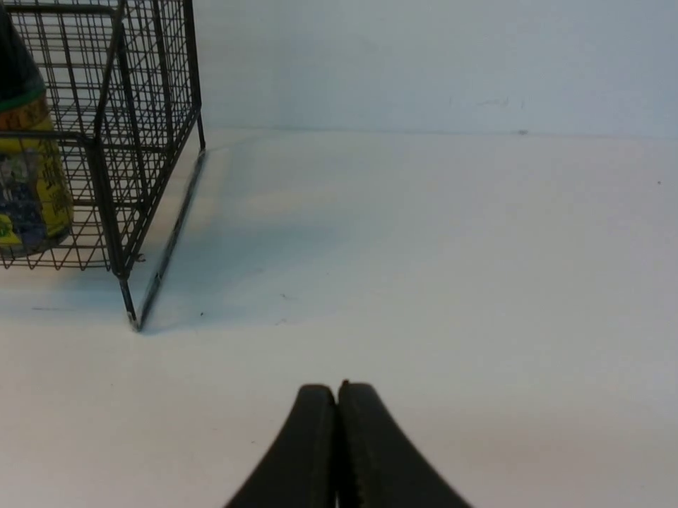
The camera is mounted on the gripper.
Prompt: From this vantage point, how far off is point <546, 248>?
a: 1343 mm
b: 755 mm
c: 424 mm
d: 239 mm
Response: c

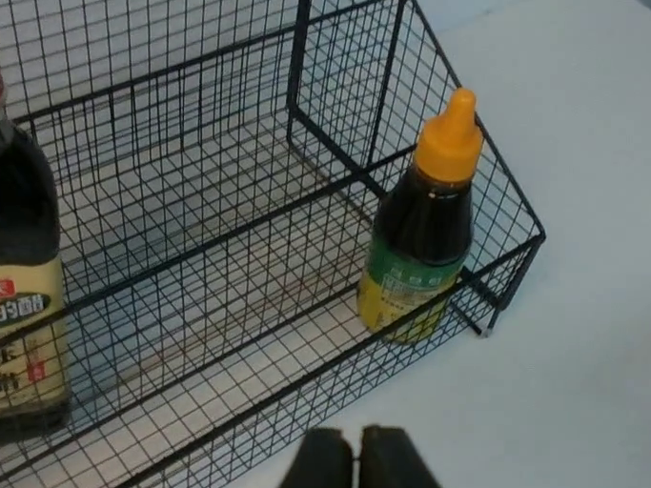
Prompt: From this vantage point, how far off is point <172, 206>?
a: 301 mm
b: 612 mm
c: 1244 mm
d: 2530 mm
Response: b

